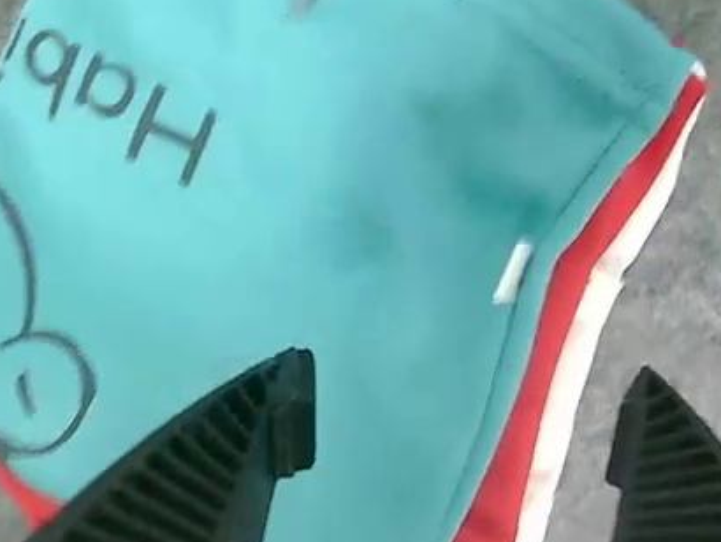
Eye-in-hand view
Comparing how far the surface at <116, 252> and the surface at <695, 50> are from the camera, the farther is the surface at <695, 50>.
The direct distance between the surface at <368, 389> and the red shirt at <619, 220> works out to 7.5 cm.
Looking through the camera, the folded teal shirt at <287, 138> is about 18.9 cm away.
The camera sees the red shirt at <619, 220> at a depth of 19.8 cm.
The surface at <368, 389> is at a depth of 19.0 cm.
A string stretched from the folded teal shirt at <287, 138> to the surface at <442, 377> would measure 6.8 cm.
Seen from the camera, the surface at <88, 527> lies at a depth of 9.0 cm.
